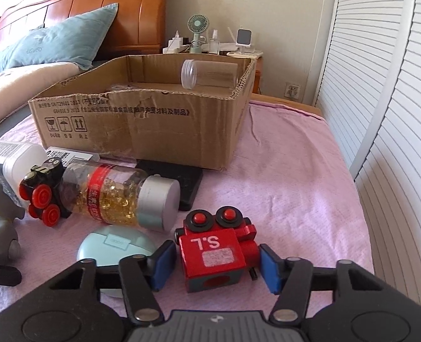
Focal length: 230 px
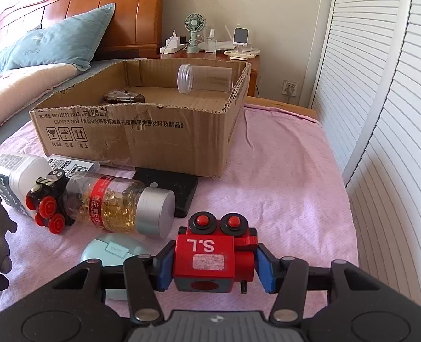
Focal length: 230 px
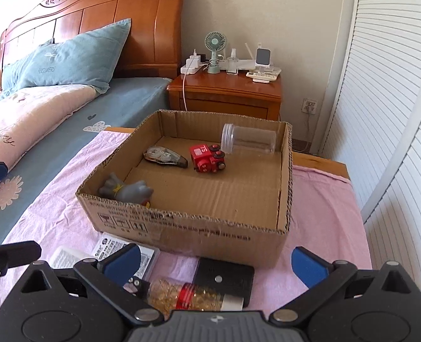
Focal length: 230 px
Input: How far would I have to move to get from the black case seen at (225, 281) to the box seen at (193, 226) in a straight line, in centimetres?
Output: 7.7 centimetres
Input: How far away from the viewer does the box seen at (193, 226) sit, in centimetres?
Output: 23.0 centimetres
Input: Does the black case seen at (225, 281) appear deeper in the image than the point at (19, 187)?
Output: no
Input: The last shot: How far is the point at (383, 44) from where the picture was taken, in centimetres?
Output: 55.9 centimetres
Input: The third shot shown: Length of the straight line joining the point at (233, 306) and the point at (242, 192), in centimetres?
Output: 17.8 centimetres
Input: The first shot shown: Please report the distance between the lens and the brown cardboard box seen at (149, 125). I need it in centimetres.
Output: 20.8 centimetres
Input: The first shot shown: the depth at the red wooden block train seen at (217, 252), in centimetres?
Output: 12.2 centimetres
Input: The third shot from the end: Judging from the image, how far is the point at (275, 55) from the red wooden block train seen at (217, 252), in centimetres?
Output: 128.2 centimetres
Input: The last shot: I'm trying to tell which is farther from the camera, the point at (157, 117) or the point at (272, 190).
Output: the point at (157, 117)
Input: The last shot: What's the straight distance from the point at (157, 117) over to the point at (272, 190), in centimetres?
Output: 25.7 centimetres
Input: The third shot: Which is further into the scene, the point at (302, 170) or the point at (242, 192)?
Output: the point at (302, 170)
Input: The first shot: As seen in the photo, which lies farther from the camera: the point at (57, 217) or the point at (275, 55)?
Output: the point at (275, 55)
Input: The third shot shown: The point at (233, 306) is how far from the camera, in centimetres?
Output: 18.9 centimetres
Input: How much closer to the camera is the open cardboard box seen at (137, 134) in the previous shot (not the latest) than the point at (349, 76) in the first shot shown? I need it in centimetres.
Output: 49.7 centimetres
